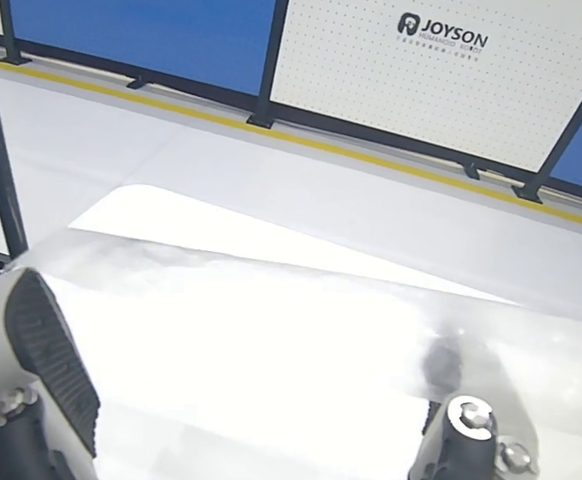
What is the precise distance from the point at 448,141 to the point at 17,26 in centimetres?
234.7

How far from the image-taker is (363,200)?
1.82 m

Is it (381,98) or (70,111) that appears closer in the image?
(70,111)

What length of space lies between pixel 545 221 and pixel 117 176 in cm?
199.2

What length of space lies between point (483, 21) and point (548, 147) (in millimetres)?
723

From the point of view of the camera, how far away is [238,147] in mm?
1928

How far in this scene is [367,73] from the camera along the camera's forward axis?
2.10 m

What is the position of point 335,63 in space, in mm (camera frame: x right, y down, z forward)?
(211, -848, 2078)

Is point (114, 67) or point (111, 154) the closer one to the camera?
point (111, 154)

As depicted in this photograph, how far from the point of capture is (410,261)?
1525 mm

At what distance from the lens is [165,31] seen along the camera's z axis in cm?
203.9

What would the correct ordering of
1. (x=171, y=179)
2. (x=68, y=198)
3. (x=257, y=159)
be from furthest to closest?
1. (x=257, y=159)
2. (x=171, y=179)
3. (x=68, y=198)

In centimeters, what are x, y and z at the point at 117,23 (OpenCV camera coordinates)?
(-86.4, -108.7, 203.5)

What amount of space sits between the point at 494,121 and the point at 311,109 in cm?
90.2

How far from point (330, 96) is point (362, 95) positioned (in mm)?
156

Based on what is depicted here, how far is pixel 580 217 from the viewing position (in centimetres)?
226.1

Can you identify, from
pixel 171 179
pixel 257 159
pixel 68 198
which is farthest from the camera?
pixel 257 159

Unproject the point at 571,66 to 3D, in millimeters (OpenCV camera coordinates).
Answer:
(1270, -789, 1993)

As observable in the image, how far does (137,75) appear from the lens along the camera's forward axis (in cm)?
217.0

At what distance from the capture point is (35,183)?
1.32m

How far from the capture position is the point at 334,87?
7.015 feet

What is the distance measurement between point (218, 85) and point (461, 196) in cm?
133.9
